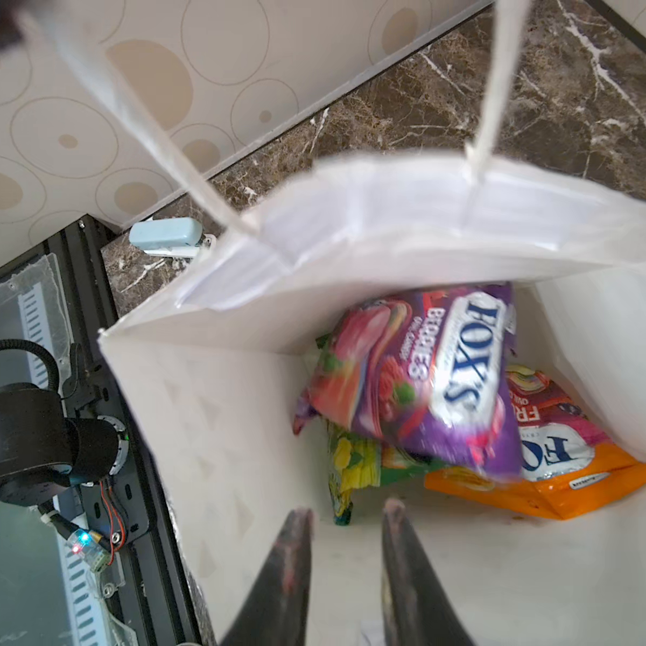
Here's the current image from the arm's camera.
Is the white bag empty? No, there are colourful packets inside it.
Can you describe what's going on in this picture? A gripper's two dark fingers point into an open white bag holding purple, orange and green-yellow candy packets, with a brown marble-patterned surface and some black equipment around it.
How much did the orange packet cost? Can't tell from the photo.
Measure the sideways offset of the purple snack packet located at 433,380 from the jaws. 4.8 cm right
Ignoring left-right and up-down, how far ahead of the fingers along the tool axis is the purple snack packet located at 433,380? around 9.3 cm
